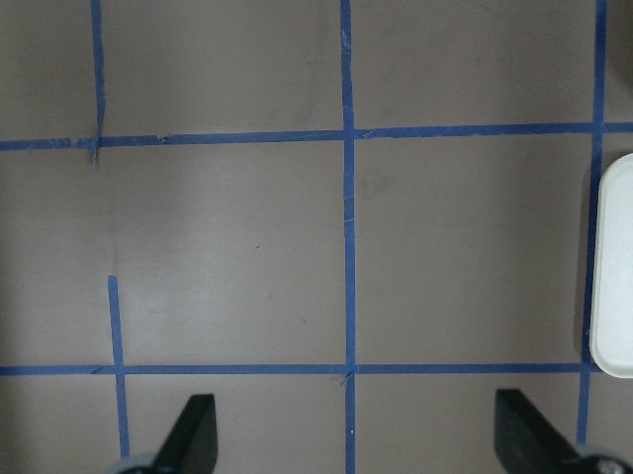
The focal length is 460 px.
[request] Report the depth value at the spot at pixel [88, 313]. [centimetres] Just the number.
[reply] 48.3
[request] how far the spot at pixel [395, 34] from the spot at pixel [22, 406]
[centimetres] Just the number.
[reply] 55.2
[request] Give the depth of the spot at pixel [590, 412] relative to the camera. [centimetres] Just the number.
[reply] 47.1
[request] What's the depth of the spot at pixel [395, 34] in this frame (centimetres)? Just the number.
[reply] 43.7
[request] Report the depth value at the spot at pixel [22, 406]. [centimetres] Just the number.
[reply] 49.9
